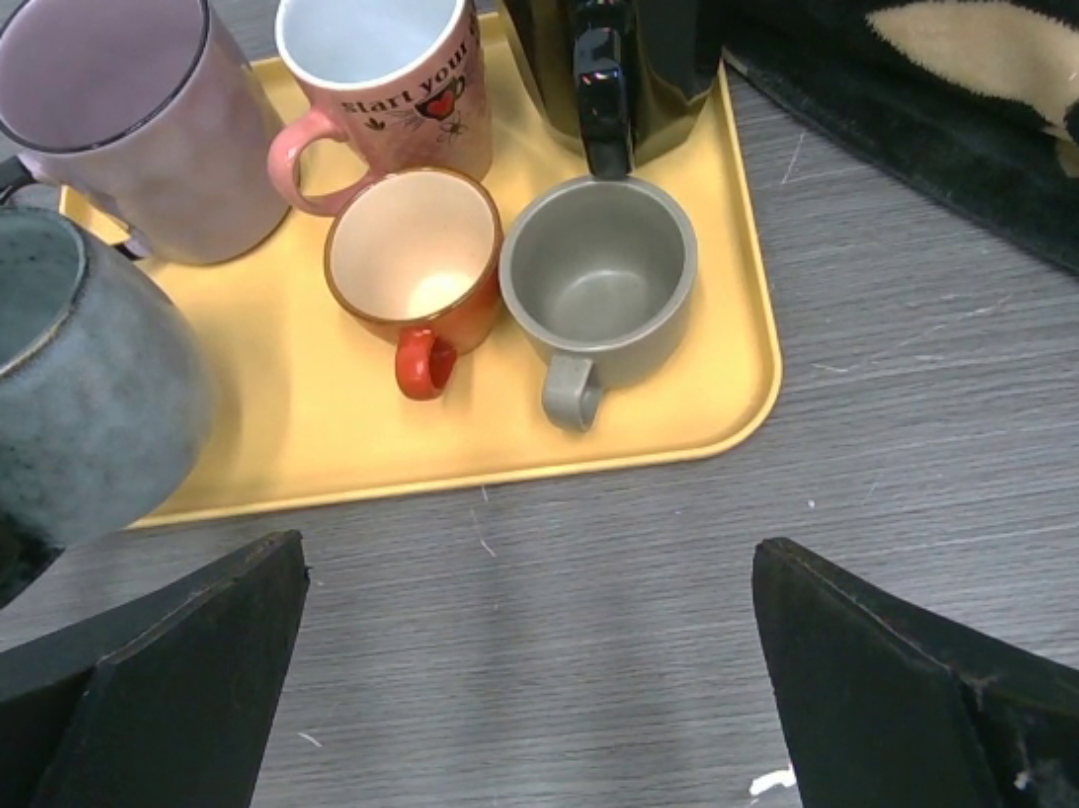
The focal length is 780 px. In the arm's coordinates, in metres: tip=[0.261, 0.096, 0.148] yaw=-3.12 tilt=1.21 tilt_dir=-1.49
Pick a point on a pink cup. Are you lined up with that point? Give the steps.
Pink cup: pixel (382, 54)
Going straight down, the gripper lands at: (600, 633)
Error right in the image ≈ -0.070 m
Error up in the image ≈ 0.213 m
Image right, in the arm's axes = (cos(yaw), sin(yaw)) = (cos(-3.12), sin(-3.12)) = (-1.000, -0.022)
Image up, in the arm's axes = (-sin(yaw), cos(yaw)) = (0.022, -1.000)
Move = error right · image right + error up · image up = -0.070 · (-1.000, -0.022) + 0.213 · (0.022, -1.000) = (0.075, -0.211) m
New position = tip + move = (0.261, 0.096) + (0.075, -0.211) = (0.336, -0.115) m
Length of the move = √(0.075² + (-0.211)²) = 0.224 m
Lined up (within 0.02 m)? 0.224 ≥ 0.02, so no
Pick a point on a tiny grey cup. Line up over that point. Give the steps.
Tiny grey cup: pixel (597, 263)
Going straight down, the gripper lands at: (600, 633)
Error right in the image ≈ 0.005 m
Error up in the image ≈ 0.137 m
Image right, in the arm's axes = (cos(yaw), sin(yaw)) = (cos(-3.12), sin(-3.12)) = (-1.000, -0.022)
Image up, in the arm's axes = (-sin(yaw), cos(yaw)) = (0.022, -1.000)
Move = error right · image right + error up · image up = 0.005 · (-1.000, -0.022) + 0.137 · (0.022, -1.000) = (-0.002, -0.137) m
New position = tip + move = (0.261, 0.096) + (-0.002, -0.137) = (0.259, -0.041) m
Length of the move = √((-0.002)² + (-0.137)²) = 0.137 m
Lined up already (within 0.02 m)? 0.137 ≥ 0.02, so no
